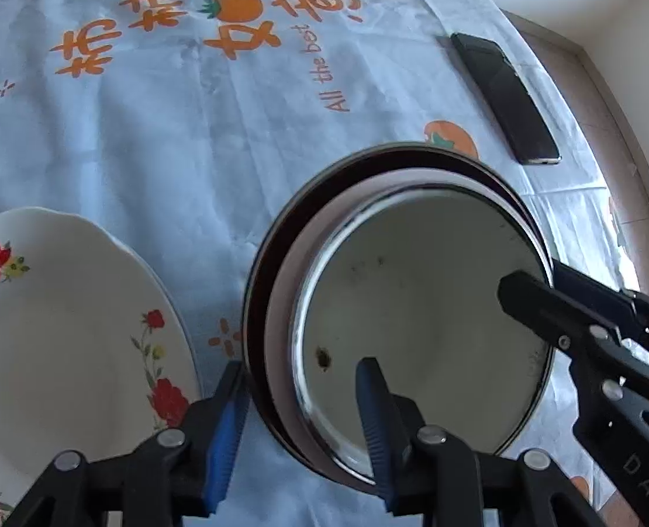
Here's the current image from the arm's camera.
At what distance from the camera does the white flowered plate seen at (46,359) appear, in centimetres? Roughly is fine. 14 centimetres
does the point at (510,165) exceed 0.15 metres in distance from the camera yes
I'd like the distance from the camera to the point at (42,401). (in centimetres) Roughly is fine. 13 centimetres
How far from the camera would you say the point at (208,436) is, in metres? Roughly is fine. 0.07 metres
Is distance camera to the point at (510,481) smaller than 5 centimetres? no
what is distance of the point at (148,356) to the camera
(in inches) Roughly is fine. 5 inches
